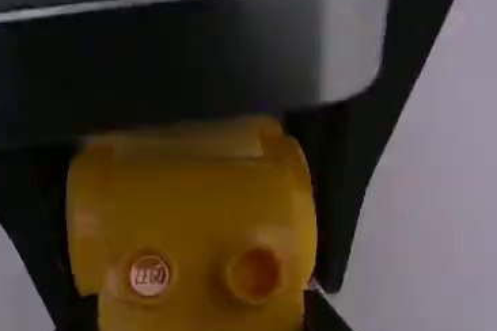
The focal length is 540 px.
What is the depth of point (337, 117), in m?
0.103
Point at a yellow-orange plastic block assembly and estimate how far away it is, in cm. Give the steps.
Location: (192, 217)
Edges: (76, 282), (307, 282)
Span in pixels = 307 - 76 = 231 px
Actual span: about 3.6 cm
Distance = focal length * actual span / span in pixels = 540 * 3.6 / 231 = 8.4 cm
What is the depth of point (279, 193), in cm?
8.4
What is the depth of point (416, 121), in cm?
15.6
